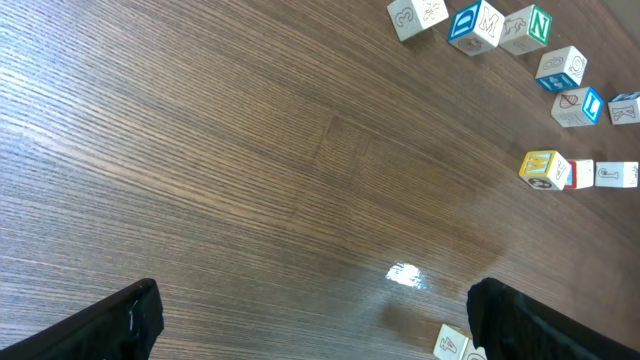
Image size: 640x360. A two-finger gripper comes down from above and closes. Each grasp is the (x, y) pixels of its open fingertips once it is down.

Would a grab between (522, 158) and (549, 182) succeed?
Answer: Yes

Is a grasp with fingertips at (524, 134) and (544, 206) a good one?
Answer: Yes

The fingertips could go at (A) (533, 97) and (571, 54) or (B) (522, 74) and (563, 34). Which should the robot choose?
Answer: A

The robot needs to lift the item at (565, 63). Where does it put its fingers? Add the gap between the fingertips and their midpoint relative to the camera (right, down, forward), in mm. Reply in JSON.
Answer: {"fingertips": [[545, 107], [564, 43]], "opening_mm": 78, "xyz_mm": [252, -114, 347]}

